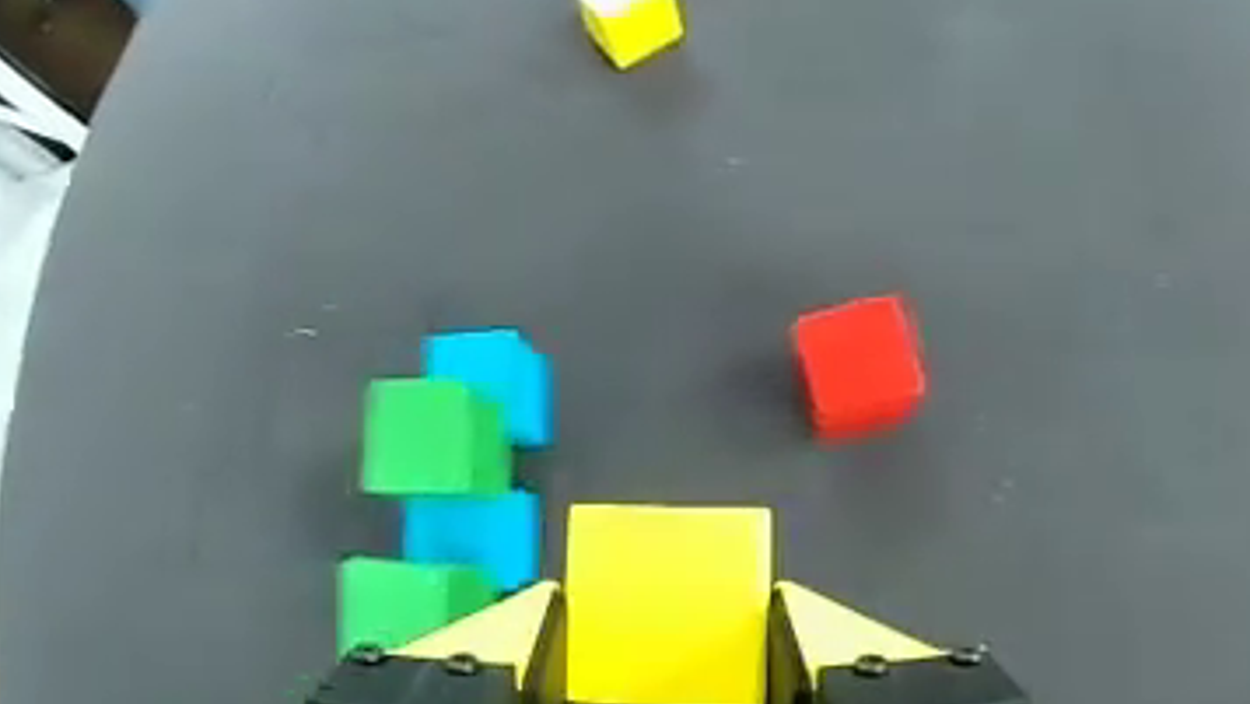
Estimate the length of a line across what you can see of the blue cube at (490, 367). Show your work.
True size ≈ 4.2 cm
Endpoints: (446, 332), (550, 415)
Size in pixels = √((550 − 446)² + (415 − 332)²) = 133 px
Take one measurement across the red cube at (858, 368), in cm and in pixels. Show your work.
True size ≈ 3.2 cm
Endpoints: (807, 381), (919, 353)
Size in pixels = √((919 − 807)² + (381 − 353)²) = 115 px
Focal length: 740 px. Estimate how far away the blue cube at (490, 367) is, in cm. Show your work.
Distance from the camera = focal length × true size / size in pixels = 740 × 4.2 / 133 = 23.4 cm
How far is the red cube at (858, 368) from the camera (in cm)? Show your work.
Distance from the camera = focal length × true size / size in pixels = 740 × 3.2 / 115 = 20.6 cm
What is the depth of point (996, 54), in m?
0.256
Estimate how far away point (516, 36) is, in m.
0.304
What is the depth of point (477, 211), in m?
0.274
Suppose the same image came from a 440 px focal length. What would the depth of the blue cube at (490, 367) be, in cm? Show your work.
Distance from the camera = focal length × true size / size in pixels = 440 × 4.2 / 133 = 13.9 cm
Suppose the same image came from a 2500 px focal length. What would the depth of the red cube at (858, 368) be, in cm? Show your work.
Distance from the camera = focal length × true size / size in pixels = 2500 × 3.2 / 115 = 69.6 cm
